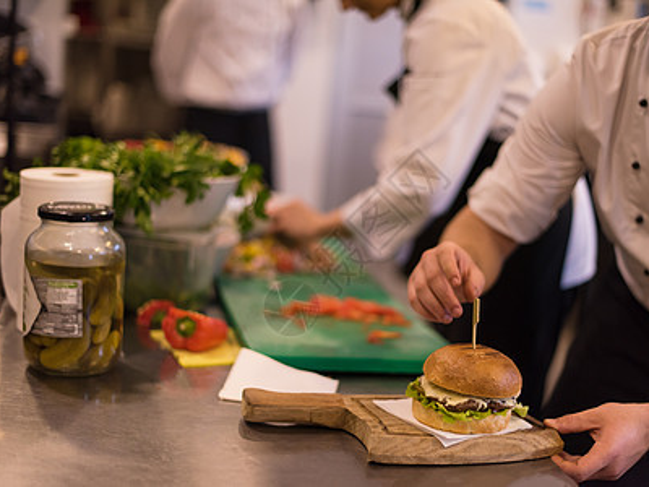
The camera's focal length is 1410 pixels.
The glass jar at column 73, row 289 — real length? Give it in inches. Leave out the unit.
7.3
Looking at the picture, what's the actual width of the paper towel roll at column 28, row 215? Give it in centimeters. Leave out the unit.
15.0
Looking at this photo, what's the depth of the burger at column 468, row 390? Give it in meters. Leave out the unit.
1.428
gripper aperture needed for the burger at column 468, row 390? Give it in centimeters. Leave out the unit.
11.7
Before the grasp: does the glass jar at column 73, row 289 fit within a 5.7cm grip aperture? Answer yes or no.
No.
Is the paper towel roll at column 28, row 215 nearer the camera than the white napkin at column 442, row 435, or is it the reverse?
white napkin
